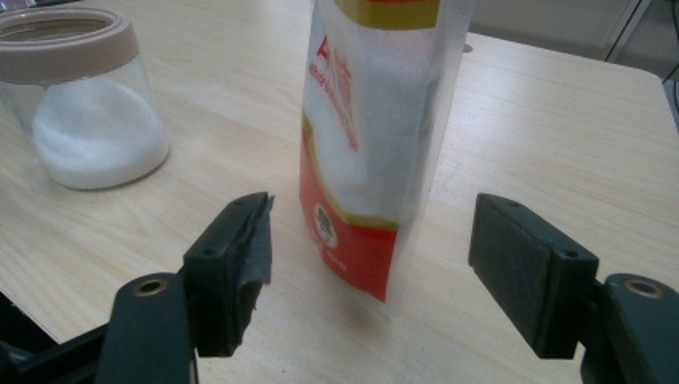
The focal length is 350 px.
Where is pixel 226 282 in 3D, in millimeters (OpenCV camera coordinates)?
(-22, 18, 68)

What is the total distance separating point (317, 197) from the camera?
16.1 centimetres

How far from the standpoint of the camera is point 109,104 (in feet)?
0.660

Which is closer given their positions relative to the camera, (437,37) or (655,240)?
(437,37)

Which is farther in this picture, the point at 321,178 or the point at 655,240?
the point at 655,240

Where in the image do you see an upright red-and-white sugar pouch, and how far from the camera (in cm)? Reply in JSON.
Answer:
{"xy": [372, 144], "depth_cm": 11.2}

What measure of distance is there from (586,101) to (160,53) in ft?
1.553

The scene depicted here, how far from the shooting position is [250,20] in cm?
50.6

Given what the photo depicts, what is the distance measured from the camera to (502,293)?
8.7cm

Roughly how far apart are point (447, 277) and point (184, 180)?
0.182m

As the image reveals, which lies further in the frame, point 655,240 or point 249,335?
point 655,240

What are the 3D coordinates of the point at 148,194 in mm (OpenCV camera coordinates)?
(-125, 2, 228)

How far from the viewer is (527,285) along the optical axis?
0.077m

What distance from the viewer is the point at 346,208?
13.7cm

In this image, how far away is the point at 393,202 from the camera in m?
0.123

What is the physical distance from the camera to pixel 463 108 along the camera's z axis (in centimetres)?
33.4

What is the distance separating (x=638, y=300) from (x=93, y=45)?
0.235 m

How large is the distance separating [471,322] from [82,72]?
0.237 metres
